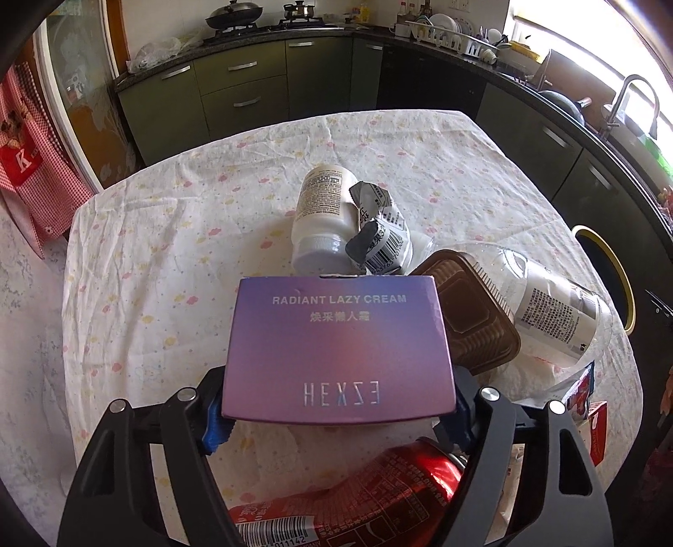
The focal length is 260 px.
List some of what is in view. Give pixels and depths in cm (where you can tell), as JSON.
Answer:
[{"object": "purple box", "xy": [338, 349], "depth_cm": 8.4}, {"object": "red can", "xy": [358, 500]}, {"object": "floral tablecloth", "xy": [168, 252], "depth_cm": 19.7}, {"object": "brown tray", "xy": [470, 311], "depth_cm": 11.6}]

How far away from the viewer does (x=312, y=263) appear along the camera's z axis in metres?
0.163

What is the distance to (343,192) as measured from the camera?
0.175m

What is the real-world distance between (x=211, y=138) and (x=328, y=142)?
1.266 metres

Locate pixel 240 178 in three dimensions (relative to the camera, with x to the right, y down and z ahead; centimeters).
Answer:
(-10.0, -10.6, 25.0)

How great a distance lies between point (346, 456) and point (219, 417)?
9.3 centimetres

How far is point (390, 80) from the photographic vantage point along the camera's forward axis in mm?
992

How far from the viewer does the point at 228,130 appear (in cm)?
117.9

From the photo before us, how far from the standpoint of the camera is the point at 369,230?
0.460ft

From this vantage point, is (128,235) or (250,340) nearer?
(250,340)

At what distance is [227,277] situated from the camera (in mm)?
188

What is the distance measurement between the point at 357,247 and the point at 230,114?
4.606 feet

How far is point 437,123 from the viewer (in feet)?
1.041

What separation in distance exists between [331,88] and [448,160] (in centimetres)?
136.3

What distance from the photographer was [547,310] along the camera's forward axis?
0.380 ft

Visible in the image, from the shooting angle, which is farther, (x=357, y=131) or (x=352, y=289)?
(x=357, y=131)

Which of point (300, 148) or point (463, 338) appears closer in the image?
point (463, 338)

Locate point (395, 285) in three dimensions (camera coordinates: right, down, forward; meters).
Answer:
(0.023, 0.003, 0.097)
